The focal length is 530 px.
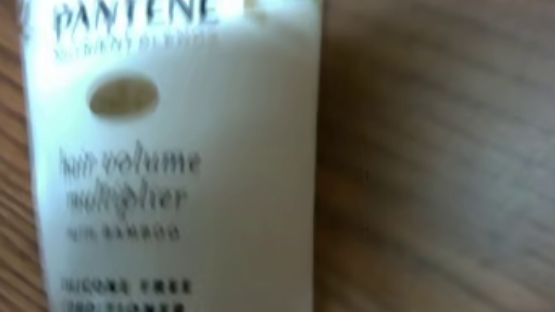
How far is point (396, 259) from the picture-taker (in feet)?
0.382

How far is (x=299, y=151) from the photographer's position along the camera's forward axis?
11.7 centimetres

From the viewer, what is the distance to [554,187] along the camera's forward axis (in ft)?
0.362

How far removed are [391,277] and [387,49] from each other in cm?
5.1

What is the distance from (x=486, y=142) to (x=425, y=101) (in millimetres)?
16

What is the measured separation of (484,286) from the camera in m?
0.113

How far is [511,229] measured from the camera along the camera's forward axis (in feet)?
0.367

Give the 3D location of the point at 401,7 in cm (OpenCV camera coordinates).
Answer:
(2.8, -3.3, 11.8)

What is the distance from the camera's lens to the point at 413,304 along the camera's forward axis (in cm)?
11.6

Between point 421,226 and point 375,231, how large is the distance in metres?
0.010

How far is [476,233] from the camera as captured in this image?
0.113 meters

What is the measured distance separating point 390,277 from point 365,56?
0.050m

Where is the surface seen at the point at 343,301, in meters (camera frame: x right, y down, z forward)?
(0.015, 0.034, 0.119)

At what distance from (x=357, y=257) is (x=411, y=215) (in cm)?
1.5

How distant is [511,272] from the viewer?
0.366 ft

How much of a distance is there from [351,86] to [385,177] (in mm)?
22

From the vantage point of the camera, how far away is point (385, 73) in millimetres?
118

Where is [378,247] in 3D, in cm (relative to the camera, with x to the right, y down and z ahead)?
(2.3, 2.1, 11.7)
